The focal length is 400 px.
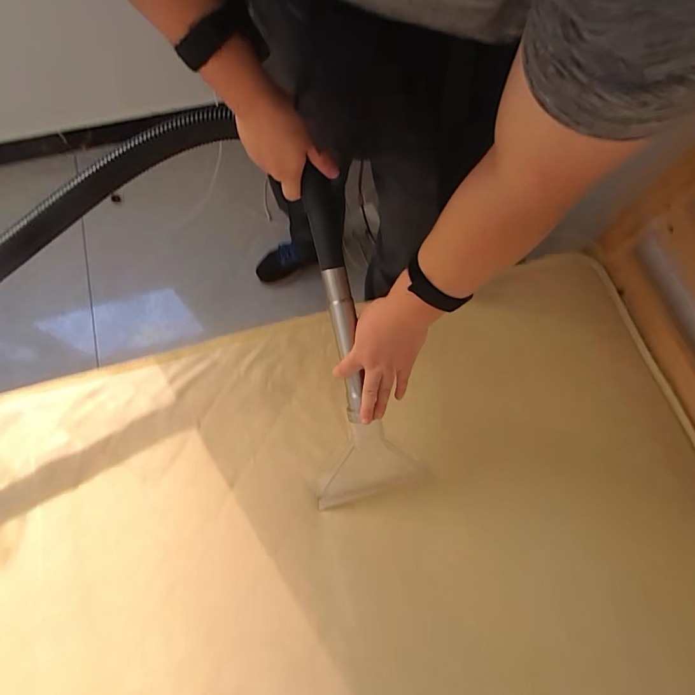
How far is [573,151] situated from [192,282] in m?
1.106

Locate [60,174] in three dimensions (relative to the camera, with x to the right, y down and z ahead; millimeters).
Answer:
(-917, -551, 1286)

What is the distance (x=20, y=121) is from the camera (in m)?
1.498

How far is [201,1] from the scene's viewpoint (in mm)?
352

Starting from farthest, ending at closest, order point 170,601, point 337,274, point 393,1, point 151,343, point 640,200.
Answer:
point 151,343
point 640,200
point 170,601
point 337,274
point 393,1

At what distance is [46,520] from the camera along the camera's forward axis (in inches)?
23.59

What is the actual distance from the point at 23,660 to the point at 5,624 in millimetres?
56

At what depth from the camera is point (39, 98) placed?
5.282 ft

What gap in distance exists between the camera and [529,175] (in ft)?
0.862

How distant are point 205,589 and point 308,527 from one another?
6.56 inches

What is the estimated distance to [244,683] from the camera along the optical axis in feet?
1.792

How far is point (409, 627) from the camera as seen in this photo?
0.590m

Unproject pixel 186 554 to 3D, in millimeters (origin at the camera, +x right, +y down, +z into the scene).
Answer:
(-239, 308, 600)

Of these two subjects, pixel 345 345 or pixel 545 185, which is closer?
pixel 545 185

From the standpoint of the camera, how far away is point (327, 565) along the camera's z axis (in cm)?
60.0

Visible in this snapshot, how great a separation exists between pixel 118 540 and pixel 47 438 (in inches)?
7.76

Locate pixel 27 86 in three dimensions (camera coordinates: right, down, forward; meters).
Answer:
(-1.243, -1.013, 1.567)

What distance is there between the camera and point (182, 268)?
1.172 m

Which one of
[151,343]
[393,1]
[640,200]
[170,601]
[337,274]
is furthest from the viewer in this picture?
[151,343]

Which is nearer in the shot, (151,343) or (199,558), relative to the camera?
(199,558)

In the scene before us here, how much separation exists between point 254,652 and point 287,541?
0.476 ft

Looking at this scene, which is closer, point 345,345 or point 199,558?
point 345,345

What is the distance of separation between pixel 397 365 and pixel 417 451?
9.78 inches
